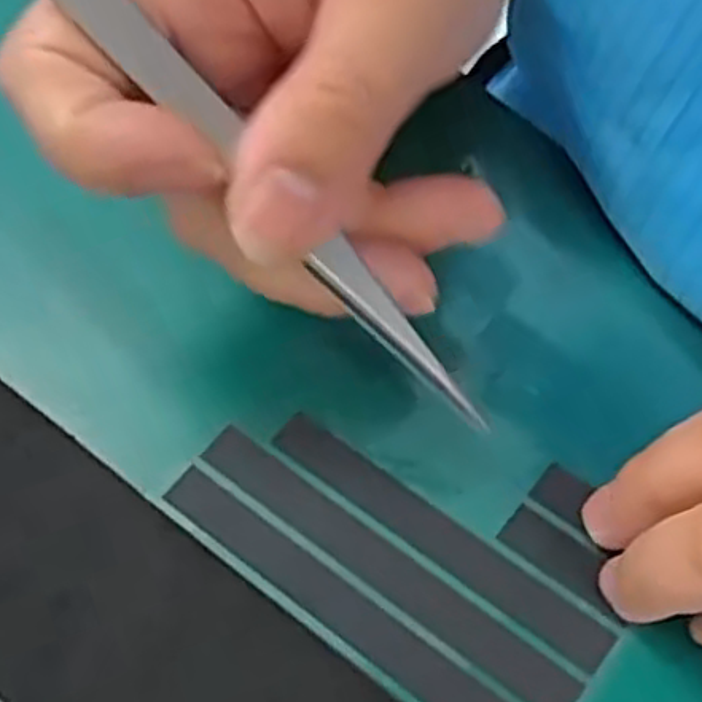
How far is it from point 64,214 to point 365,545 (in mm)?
608

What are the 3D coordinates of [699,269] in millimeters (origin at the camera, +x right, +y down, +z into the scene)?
(76, -18, 221)

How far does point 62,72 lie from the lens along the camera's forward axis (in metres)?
0.167

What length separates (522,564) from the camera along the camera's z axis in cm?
20.2

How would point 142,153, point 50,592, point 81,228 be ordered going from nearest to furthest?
point 142,153 < point 50,592 < point 81,228

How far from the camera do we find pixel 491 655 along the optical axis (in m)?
0.192

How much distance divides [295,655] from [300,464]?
44 mm

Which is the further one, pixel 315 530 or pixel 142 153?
pixel 315 530

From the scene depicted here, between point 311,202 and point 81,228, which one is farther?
point 81,228

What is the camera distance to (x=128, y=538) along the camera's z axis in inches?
7.67

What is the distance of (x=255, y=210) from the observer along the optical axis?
0.169m

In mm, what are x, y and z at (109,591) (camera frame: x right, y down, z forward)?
(-48, 47, 188)

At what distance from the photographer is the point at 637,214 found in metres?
0.227

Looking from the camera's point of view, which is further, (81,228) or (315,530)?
(81,228)

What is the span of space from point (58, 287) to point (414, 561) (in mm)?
618

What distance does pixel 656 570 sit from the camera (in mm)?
170

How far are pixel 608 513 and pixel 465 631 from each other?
37 millimetres

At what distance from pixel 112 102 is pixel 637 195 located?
12.0 centimetres

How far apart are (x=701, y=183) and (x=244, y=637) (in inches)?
5.28

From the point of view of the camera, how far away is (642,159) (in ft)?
0.725

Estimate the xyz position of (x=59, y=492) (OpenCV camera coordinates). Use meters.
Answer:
(-0.060, 0.029, 0.199)

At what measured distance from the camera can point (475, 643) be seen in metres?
0.193

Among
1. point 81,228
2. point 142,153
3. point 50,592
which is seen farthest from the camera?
point 81,228
